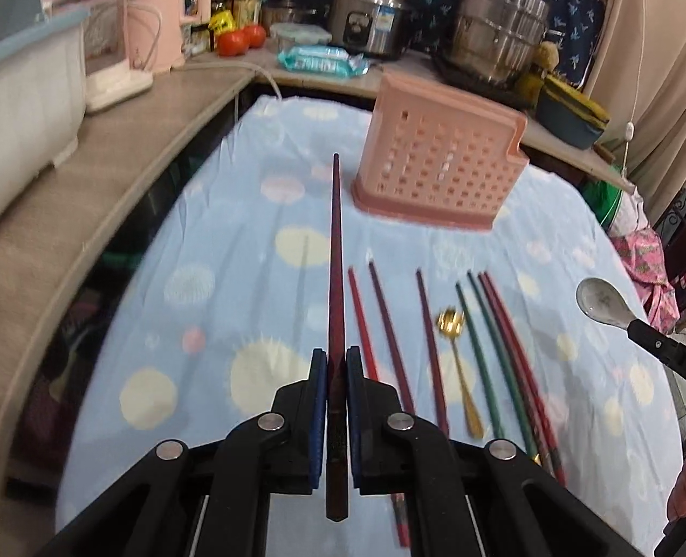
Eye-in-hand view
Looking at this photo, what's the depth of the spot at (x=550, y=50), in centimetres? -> 71 cm or so.
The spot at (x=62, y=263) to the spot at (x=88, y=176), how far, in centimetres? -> Roughly 13 cm in a straight line.
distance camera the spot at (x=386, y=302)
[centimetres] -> 29 cm from the camera.
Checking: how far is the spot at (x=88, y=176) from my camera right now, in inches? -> The spot at (x=88, y=176) sits about 10 in away.
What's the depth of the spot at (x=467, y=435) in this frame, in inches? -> The depth is 9 in.
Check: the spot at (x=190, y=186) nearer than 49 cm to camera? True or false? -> True
